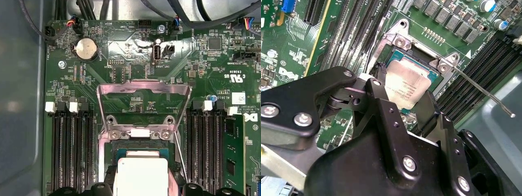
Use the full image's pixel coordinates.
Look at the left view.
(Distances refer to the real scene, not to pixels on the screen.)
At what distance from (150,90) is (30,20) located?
11.5 centimetres

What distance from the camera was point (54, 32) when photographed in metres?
0.17

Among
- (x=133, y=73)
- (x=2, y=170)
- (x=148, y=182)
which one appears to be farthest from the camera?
(x=133, y=73)

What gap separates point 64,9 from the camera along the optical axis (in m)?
0.19

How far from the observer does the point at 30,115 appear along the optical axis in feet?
0.50

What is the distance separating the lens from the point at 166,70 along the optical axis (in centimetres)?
17.2

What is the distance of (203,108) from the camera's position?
0.15 meters

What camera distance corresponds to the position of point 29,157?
15.2 centimetres

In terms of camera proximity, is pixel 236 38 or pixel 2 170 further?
pixel 236 38

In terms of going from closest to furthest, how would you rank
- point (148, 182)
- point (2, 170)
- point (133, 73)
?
point (2, 170), point (148, 182), point (133, 73)

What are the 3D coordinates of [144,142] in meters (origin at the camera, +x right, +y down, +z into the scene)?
(0.013, 0.040, 0.163)

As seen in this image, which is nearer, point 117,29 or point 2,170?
point 2,170

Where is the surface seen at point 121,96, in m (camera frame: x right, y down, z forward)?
(-0.008, -0.002, 0.171)

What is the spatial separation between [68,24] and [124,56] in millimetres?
56

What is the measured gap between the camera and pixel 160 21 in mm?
174

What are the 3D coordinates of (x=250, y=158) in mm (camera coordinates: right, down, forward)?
(115, 58, 168)

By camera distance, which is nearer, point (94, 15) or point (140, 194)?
point (140, 194)

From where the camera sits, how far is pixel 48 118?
16.7 cm

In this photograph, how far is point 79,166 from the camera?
0.545 feet

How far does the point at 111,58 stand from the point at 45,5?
3.26 inches

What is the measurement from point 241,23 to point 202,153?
4.88 inches

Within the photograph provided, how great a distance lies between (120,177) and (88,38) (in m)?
0.13

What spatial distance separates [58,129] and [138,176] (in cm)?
8.3
